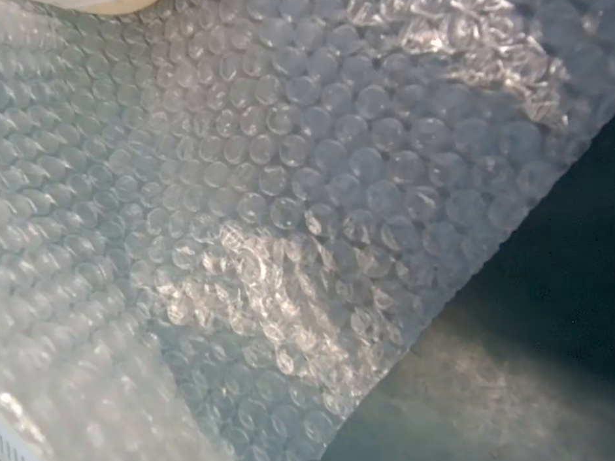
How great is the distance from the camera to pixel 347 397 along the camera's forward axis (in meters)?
0.150

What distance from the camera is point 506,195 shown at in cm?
13.4

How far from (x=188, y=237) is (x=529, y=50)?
103mm

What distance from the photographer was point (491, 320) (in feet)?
0.476

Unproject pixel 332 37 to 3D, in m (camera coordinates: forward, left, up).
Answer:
(0.129, -0.005, 0.049)

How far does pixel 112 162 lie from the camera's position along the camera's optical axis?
136 mm

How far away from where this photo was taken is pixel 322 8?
0.425ft

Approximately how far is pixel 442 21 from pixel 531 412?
0.350 ft

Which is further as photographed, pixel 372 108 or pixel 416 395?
pixel 416 395

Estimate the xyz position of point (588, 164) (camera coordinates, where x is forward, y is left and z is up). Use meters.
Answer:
(0.129, -0.068, 0.015)

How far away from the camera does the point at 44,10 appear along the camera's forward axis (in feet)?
0.415

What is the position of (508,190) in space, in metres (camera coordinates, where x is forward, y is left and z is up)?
(0.134, -0.052, 0.009)

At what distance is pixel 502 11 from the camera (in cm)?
12.1

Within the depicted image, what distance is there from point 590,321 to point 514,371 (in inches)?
0.92

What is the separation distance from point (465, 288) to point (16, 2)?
0.155 meters

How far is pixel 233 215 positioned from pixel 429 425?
0.308 feet

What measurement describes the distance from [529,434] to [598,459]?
1.6 cm

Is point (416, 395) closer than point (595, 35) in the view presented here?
No

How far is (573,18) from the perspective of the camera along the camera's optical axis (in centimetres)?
12.1

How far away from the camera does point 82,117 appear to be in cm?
13.3
